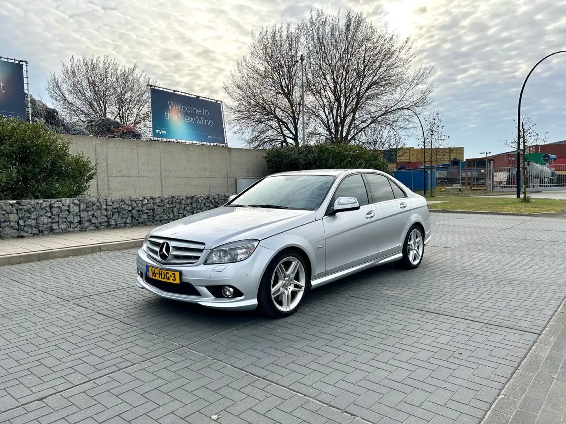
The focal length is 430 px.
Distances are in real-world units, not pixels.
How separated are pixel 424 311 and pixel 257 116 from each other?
27276 mm

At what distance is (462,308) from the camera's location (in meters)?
4.91

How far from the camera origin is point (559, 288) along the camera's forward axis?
568cm

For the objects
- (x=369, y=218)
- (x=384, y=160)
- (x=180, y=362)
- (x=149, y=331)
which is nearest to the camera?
(x=180, y=362)

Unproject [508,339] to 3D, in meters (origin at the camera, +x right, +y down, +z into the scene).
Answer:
(2.09, 1.18, 3.95)

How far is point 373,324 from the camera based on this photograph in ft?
14.5

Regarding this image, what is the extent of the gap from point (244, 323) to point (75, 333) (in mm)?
1687

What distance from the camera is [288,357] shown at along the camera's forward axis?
143 inches

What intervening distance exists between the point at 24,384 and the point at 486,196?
3009 centimetres

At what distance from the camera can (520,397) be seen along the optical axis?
291 centimetres

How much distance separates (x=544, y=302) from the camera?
199 inches

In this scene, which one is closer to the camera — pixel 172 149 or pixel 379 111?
pixel 172 149

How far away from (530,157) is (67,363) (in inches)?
1745

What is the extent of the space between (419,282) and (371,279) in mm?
695

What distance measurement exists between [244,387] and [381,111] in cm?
2895

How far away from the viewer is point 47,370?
3.42 metres

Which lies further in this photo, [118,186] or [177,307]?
[118,186]

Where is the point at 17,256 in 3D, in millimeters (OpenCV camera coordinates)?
(-4876, 813, 7820)

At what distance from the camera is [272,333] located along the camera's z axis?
4188 millimetres

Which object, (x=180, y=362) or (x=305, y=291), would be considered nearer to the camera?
(x=180, y=362)

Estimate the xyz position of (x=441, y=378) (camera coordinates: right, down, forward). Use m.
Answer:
(1.20, 1.26, 3.22)

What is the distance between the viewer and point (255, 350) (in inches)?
148

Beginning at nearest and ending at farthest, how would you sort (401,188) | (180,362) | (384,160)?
1. (180,362)
2. (401,188)
3. (384,160)
